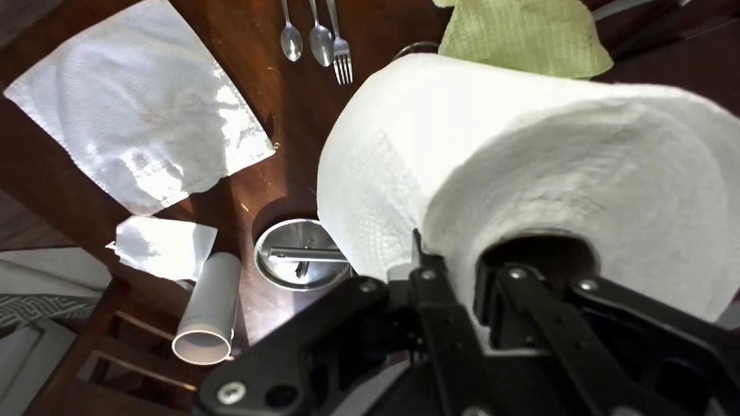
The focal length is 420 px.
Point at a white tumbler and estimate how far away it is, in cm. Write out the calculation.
Position in the image: (201, 344)
Endpoints: (194, 364), (236, 257)
Apparent size = √((236 − 194)² + (364 − 257)²) = 115 px
Actual size ≈ 20.2 cm
Depth = focal length × actual size / apparent size = 420 × 20.2 / 115 = 73.8 cm
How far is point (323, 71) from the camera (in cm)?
63.3
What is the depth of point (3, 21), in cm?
55.3
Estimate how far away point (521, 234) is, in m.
0.145
